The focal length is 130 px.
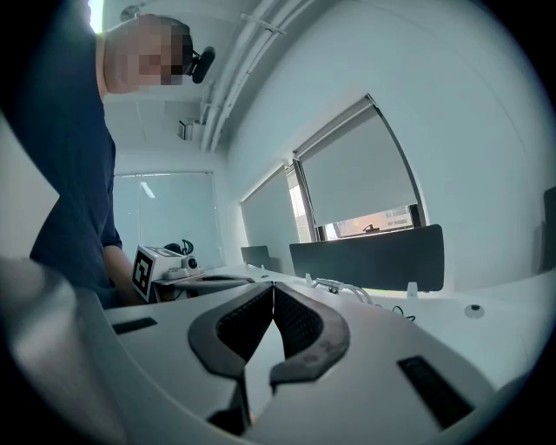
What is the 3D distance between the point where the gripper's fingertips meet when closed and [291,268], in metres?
1.185

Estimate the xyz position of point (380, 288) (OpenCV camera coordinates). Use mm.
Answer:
(425, 288, 422)

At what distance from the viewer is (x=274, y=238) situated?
56.43 inches

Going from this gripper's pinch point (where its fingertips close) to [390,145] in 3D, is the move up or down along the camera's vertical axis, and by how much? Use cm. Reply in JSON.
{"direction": "up", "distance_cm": 44.9}

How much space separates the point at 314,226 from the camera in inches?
41.15

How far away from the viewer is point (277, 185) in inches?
51.36

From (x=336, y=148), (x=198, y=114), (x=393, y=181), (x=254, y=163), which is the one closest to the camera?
(x=393, y=181)

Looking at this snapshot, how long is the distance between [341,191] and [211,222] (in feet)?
6.159

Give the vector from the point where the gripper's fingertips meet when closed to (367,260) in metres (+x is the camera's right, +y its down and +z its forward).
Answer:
(0.384, 0.119, 0.367)

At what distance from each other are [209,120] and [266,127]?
998mm

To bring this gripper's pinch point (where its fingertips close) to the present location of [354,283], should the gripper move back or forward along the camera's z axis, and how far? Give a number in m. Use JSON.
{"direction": "forward", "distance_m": 0.415}

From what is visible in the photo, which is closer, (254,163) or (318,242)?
(318,242)

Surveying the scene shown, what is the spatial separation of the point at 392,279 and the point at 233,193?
216.5cm

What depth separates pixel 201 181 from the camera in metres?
1.975

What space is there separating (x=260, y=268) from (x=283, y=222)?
0.598 metres

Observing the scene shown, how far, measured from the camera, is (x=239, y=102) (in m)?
1.577

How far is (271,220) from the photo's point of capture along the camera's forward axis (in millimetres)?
1445

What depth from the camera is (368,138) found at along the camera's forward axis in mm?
608

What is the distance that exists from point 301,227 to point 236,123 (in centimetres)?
198.4

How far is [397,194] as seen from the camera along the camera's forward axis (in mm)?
538

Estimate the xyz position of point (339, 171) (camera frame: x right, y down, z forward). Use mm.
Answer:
(417, -319, 804)

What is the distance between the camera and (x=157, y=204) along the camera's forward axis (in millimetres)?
1586

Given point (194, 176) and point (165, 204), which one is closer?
point (165, 204)

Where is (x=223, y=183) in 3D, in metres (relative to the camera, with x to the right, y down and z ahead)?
(-0.925, -0.616, 2.152)

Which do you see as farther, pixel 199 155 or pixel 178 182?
pixel 199 155

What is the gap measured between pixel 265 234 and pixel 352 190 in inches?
43.18

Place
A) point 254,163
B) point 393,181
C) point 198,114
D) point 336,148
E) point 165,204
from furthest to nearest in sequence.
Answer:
1. point 198,114
2. point 165,204
3. point 254,163
4. point 336,148
5. point 393,181
